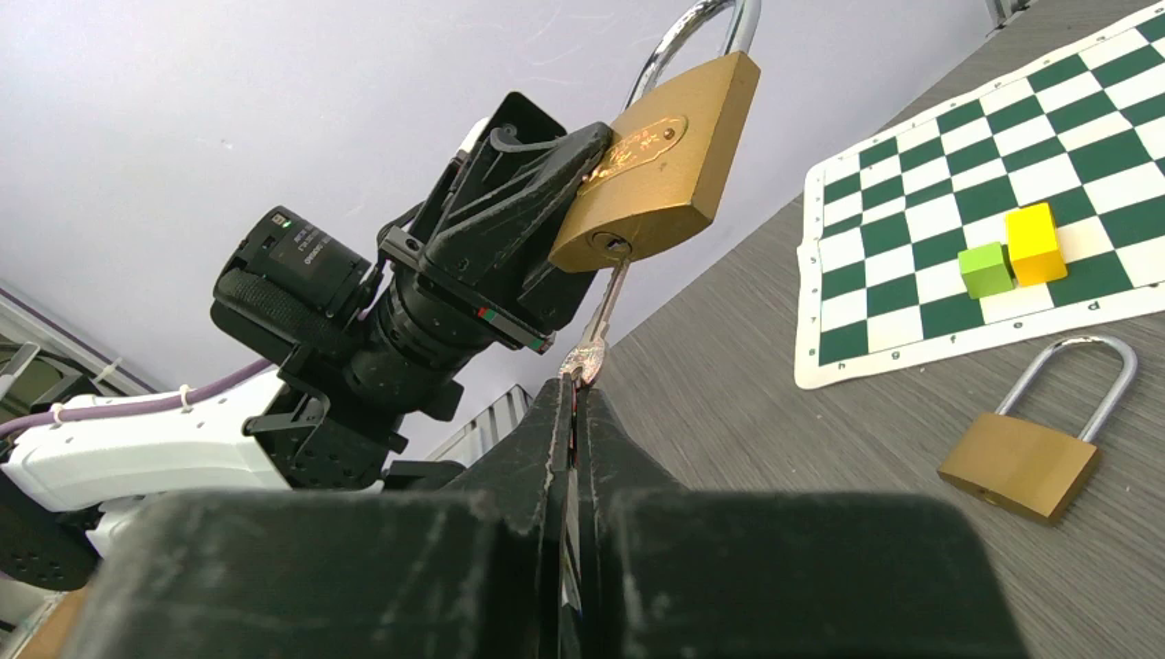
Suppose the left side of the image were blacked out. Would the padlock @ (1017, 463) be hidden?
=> no
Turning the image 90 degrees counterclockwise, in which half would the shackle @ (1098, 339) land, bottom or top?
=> top
